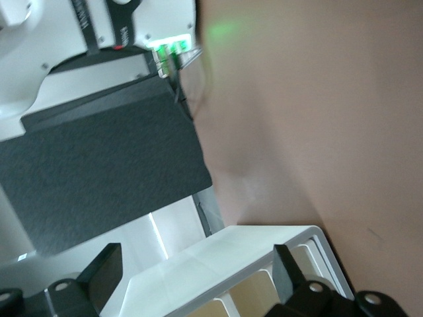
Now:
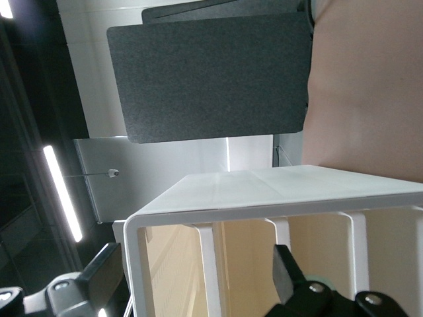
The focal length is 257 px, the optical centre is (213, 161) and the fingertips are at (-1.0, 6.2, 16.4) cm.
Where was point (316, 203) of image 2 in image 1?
[242, 272]
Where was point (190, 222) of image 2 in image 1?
out of view
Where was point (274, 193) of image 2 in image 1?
[212, 274]
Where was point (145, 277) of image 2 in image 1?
out of view
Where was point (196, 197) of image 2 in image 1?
[155, 306]
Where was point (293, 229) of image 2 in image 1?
[235, 296]
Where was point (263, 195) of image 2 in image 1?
[205, 280]
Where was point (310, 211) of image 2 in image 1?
[240, 280]
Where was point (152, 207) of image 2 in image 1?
out of view
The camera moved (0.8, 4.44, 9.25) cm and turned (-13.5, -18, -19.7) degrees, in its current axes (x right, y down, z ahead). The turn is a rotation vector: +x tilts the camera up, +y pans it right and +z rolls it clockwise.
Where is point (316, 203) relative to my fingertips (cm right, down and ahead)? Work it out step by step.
Same point in image 1: (242, 272)
Lens distortion: small
Corrected for the turn = (242, 272) rotated by (13.5, 18, 19.7) degrees = (293, 228)
Disparity in y = 228 - 203 = 25 px
Pixels from centre = 228 - 161 = 67 px
Depth = (focal length * move down - pixels from centre * move ahead) / disparity = (257 * 4.44 - 67 * 9.25) / 25 = (1141.08 - 619.75) / 25 = 521.33 / 25 = 20.9 cm
Right of the camera = (x - centre x) * depth / focal length = (316 - 213) * 20.9 / 257 = 8.4 cm
Down from the camera = (y - centre y) * depth / focal length = (203 - 161) * 20.9 / 257 = 3.4 cm
Offset = (right, down, depth) - fingertips = (8.4, 3.4, 20.9) - (-1.0, 6.2, 16.4) = (9.4, -2.8, 4.5) cm
Between the fingers? no
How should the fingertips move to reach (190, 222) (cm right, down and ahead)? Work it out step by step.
Same point in image 1: out of view, so can't triangulate
Depth: about 21.7 cm
Right of the camera = (x - centre x) * depth / focal length = (190 - 213) * 21.7 / 257 = -1.9 cm
Down from the camera = (y - centre y) * depth / focal length = (222 - 161) * 21.7 / 257 = 5.2 cm
Offset = (right, down, depth) - fingertips = (-1.9, 5.2, 21.7) - (-1.0, 6.2, 16.4) = (-0.9, -1.0, 5.3) cm
Between the fingers? no
